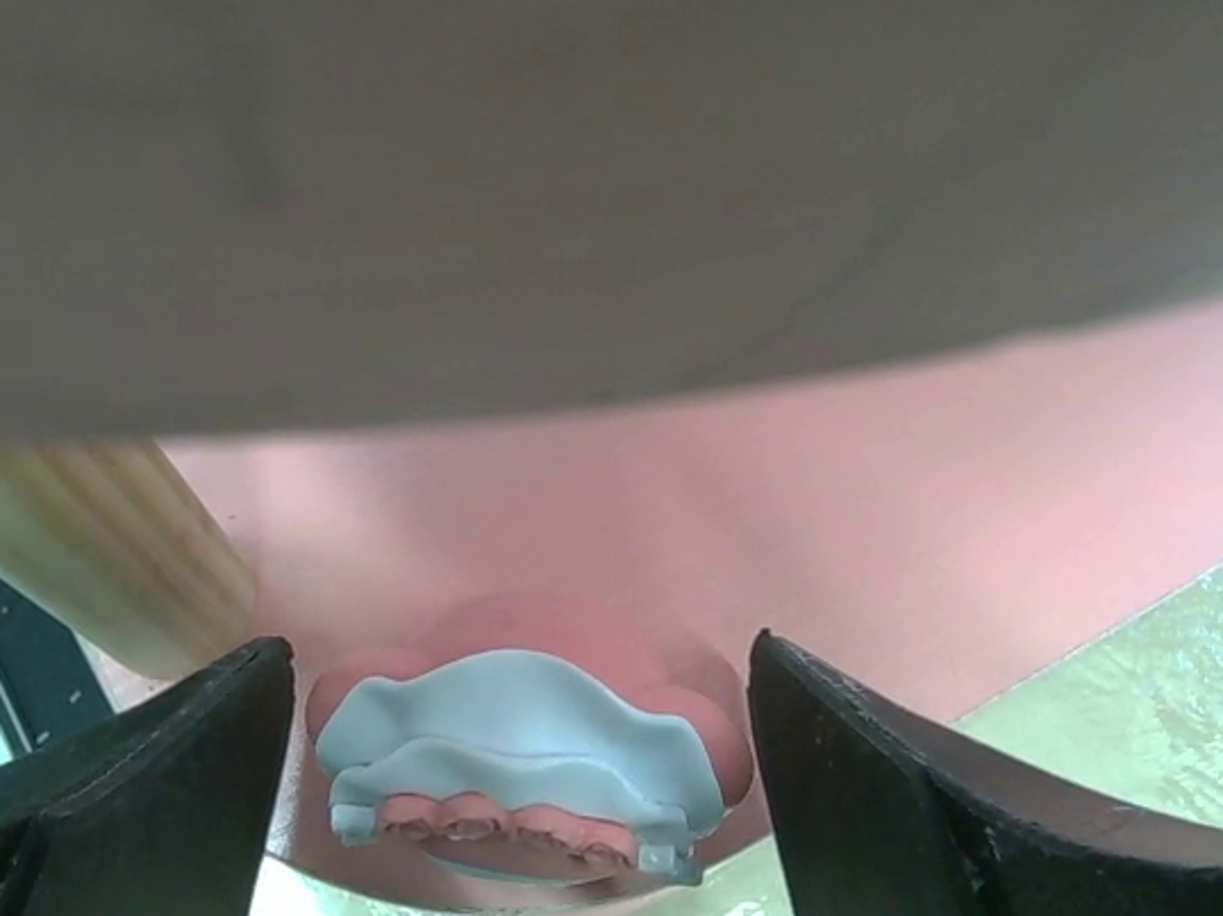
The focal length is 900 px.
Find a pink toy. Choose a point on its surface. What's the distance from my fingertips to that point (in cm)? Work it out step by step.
Where the fingertips would meet: at (514, 637), depth ≈ 14.9 cm
Pink toy: at (537, 710), depth ≈ 11.0 cm
Forward = object depth - fingertip depth = 11.0 - 14.9 = -3.9 cm
Right of the fingertips ≈ 0.3 cm
Down from the fingertips ≈ 0.4 cm
Total distance = √(forward² + right² + down²) = √((-3.9)² + 0.3² + 0.4²) = 3.9 cm
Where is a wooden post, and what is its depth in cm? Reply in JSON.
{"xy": [92, 528], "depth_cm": 12.0}
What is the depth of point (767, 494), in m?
0.178
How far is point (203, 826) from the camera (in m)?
0.101
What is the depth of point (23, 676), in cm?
38.0
